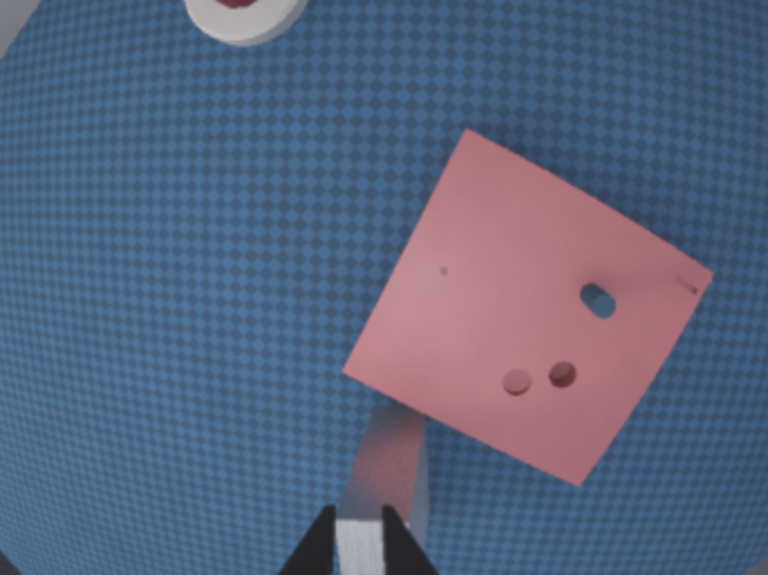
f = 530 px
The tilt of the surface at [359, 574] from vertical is 90°.
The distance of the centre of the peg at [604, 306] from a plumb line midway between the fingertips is 4 inches.
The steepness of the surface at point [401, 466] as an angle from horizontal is 90°.
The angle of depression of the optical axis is 76°.
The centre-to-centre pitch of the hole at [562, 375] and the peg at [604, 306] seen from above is 2 inches.
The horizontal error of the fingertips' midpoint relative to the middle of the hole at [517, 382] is 3 inches.
